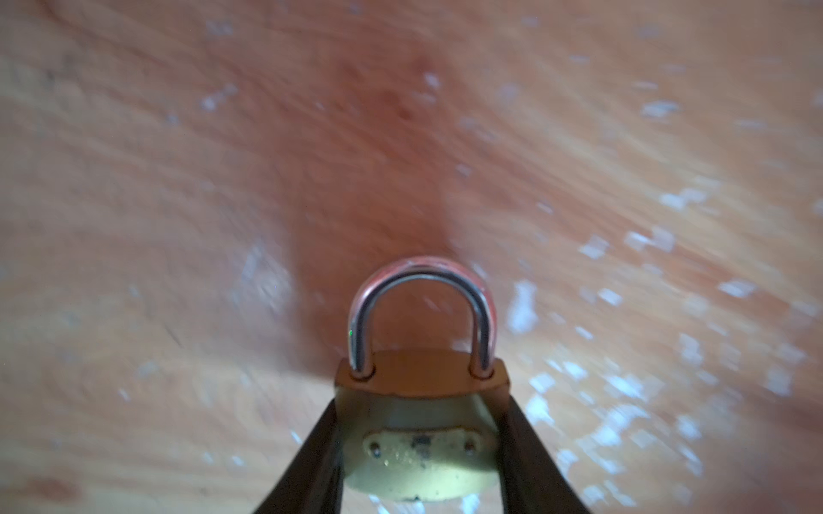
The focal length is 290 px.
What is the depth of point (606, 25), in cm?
8.0
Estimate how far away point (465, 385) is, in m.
0.077
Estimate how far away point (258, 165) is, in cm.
7.6
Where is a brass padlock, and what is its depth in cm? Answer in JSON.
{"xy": [395, 425], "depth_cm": 7.5}
